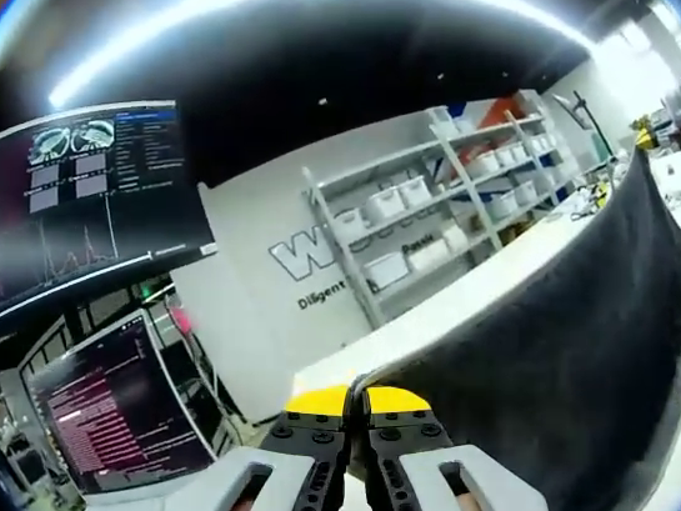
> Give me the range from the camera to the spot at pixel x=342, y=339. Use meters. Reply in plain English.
2.70 meters, roughly.
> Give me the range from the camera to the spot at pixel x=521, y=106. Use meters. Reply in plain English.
3.54 meters, roughly.
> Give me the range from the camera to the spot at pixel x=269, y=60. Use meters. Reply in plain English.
1.67 meters, roughly.
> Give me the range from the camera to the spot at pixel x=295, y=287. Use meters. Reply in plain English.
2.72 meters, roughly.
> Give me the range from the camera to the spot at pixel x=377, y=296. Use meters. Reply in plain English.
2.30 meters, roughly.
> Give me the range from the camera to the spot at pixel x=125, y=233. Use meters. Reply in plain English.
0.29 meters, roughly.
